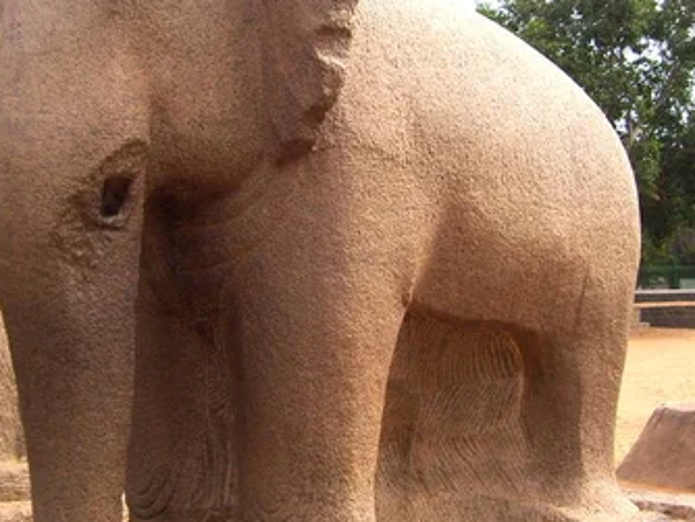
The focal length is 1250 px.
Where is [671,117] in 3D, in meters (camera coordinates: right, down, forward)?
(7.32, -3.25, 28.61)

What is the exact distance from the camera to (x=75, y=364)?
8.98ft

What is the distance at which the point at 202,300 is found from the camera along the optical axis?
312 cm

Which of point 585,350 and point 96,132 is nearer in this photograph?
point 96,132

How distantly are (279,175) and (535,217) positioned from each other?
32.9 inches

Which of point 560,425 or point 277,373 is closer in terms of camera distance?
point 277,373

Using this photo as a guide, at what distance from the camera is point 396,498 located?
3518mm

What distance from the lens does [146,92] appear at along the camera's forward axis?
277 centimetres

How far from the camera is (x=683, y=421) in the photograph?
8.94 m

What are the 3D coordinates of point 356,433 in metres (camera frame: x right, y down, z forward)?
(0.02, 0.41, 2.97)

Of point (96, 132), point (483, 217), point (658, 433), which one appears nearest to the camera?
point (96, 132)

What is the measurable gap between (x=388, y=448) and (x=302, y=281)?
821mm

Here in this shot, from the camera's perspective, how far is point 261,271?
2912 mm

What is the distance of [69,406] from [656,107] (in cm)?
2710

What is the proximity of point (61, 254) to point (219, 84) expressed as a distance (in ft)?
1.77

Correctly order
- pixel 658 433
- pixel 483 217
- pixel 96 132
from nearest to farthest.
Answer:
pixel 96 132 < pixel 483 217 < pixel 658 433

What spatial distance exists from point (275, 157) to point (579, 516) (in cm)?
148

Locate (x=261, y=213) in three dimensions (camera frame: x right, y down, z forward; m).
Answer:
(-0.20, -0.11, 2.92)

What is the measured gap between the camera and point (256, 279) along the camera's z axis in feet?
9.59

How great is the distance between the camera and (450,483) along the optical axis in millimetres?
3639

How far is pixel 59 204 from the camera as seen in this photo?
2.66m

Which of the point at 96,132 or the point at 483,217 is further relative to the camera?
the point at 483,217

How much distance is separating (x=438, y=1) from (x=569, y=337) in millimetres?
1042
